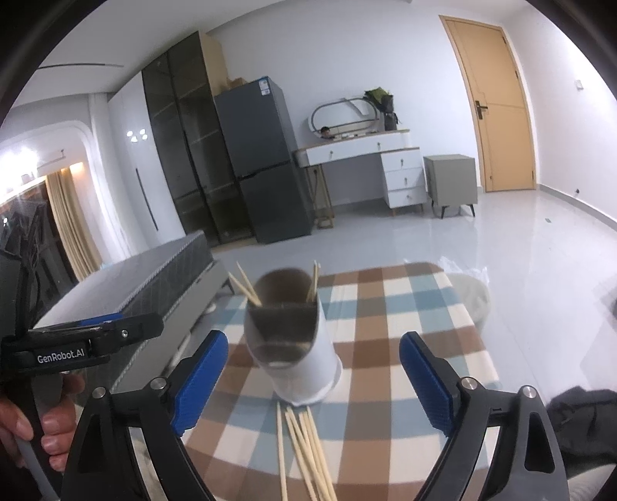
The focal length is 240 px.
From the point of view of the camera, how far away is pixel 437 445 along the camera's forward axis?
0.206 meters

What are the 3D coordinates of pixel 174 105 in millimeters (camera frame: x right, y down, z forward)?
(-1331, -1548, 1571)

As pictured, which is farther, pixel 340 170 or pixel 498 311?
pixel 340 170

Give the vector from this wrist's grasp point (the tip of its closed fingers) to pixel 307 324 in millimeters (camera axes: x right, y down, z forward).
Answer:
(-10, 38, 178)

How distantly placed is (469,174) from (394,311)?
5.272ft

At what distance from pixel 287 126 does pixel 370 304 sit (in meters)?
1.832

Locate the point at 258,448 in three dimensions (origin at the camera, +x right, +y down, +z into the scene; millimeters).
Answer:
(-80, 258, 263)

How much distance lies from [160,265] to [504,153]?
3.183 m

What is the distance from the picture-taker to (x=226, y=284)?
1349 mm

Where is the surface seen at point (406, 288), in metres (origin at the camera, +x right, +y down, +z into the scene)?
(0.208, 0.046, 0.512)

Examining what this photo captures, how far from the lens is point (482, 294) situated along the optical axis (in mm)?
620

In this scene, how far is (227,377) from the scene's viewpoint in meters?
0.402

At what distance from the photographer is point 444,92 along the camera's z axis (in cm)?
161.0

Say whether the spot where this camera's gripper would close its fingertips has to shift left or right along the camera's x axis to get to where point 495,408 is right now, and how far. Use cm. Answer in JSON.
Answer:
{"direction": "right", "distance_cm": 6.1}

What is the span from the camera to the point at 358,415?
0.285 meters

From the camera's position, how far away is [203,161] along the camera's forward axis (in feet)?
6.052

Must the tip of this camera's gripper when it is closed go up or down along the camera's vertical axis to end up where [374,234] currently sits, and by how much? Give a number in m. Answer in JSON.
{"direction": "up", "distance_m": 0.284}

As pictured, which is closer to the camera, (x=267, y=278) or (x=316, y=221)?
(x=267, y=278)

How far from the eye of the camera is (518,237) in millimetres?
1141

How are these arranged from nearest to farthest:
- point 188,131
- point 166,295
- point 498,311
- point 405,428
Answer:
point 405,428
point 498,311
point 166,295
point 188,131

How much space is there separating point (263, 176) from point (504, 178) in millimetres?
2577

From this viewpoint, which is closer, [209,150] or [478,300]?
[478,300]

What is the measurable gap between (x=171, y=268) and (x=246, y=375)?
79.0cm

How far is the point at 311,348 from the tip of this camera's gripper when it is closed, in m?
0.153

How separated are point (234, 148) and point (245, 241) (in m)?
0.877

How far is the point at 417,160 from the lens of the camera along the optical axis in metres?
1.661

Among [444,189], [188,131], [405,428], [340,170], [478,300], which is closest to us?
[405,428]
